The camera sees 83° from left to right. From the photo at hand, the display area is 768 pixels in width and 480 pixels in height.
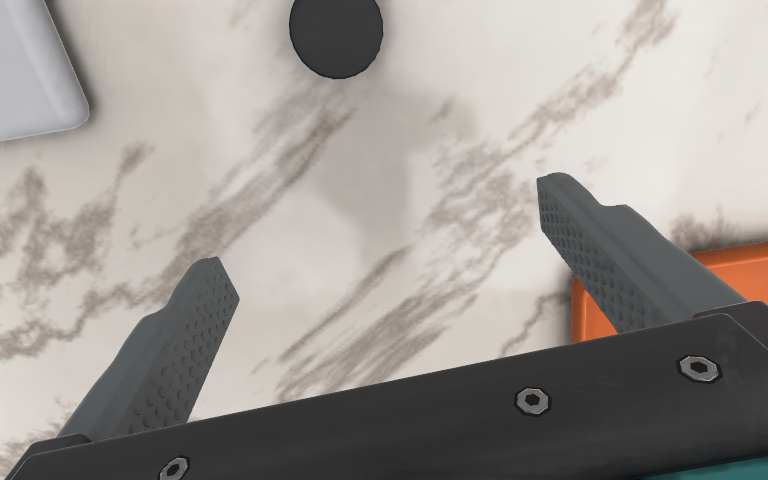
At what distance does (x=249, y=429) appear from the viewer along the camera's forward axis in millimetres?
65

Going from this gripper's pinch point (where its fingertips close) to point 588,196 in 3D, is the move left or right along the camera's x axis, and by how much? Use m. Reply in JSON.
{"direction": "right", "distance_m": 0.060}

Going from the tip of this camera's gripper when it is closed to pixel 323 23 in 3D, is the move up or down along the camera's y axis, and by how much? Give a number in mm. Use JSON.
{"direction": "up", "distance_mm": 83}

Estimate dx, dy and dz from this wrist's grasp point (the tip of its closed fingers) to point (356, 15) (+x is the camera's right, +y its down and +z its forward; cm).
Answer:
(-0.8, -8.6, 1.3)

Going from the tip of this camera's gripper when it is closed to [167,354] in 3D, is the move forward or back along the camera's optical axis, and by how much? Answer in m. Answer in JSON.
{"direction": "back", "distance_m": 0.040}

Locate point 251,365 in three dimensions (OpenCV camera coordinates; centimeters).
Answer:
(-8.0, 7.5, 26.2)

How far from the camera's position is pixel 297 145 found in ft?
0.685

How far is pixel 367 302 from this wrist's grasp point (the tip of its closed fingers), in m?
0.100

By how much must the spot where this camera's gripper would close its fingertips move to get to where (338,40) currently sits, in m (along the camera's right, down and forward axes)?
(-0.016, -0.078, 0.016)

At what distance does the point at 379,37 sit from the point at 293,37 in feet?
0.109

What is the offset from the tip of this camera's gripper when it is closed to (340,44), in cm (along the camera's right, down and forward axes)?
(-1.5, -7.7, 1.7)

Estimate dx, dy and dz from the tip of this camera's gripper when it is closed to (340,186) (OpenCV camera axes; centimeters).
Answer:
(-2.0, -2.7, 6.5)

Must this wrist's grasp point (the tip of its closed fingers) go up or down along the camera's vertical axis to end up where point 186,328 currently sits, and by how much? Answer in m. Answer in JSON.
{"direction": "down", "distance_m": 0.024}

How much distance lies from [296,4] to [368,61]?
3.3 cm

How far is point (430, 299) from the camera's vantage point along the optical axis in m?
0.246

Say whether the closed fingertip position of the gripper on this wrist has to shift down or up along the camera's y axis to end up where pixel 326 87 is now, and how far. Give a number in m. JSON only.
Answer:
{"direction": "up", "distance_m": 0.070}

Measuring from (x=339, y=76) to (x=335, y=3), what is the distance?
26 mm

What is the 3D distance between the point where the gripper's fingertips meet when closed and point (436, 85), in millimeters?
89

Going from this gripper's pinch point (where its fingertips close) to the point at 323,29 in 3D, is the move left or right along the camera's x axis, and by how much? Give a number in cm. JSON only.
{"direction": "left", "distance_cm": 2.1}

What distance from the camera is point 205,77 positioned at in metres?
0.195
